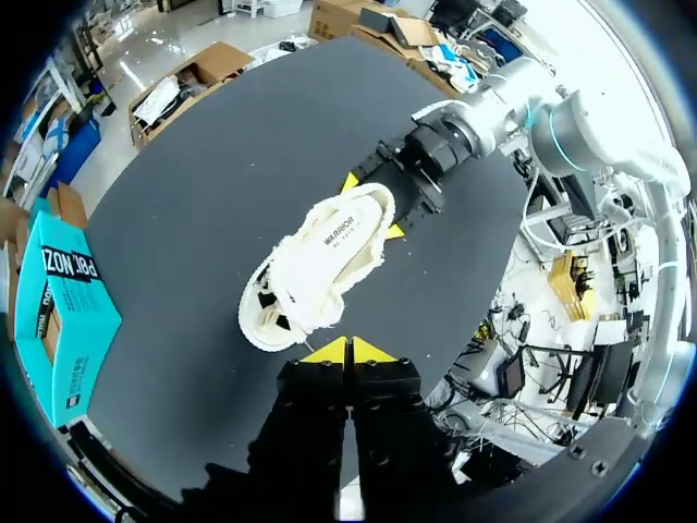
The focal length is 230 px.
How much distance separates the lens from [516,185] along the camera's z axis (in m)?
0.461

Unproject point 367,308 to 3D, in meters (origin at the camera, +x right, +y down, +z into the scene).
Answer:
(0.023, 0.075, 0.319)

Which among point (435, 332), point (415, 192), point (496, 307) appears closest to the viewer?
point (435, 332)

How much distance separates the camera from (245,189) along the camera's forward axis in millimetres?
305

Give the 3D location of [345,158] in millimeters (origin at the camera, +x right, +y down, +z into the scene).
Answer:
(-8, -157, 350)

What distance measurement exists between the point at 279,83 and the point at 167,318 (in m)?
0.467

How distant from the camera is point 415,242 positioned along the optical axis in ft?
1.161

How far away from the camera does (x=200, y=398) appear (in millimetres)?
237

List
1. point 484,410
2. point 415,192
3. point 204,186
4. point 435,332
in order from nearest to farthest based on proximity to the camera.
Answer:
point 204,186 → point 435,332 → point 415,192 → point 484,410

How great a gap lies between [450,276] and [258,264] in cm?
29.9

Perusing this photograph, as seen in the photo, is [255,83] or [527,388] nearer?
[255,83]

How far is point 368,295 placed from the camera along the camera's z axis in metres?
0.322

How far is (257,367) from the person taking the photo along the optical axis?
0.270 meters

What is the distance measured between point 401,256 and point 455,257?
107mm

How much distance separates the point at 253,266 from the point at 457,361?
1.117m

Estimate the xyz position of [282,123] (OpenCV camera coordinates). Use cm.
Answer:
(-11.7, -22.6, 33.6)

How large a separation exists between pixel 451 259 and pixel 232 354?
0.371 metres

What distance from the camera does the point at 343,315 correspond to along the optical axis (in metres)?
0.310

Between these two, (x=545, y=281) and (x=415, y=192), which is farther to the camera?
(x=545, y=281)

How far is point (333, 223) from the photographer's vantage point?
1.001 ft

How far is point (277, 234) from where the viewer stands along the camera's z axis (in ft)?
1.006

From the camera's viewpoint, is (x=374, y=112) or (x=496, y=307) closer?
(x=374, y=112)

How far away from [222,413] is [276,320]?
0.638 ft
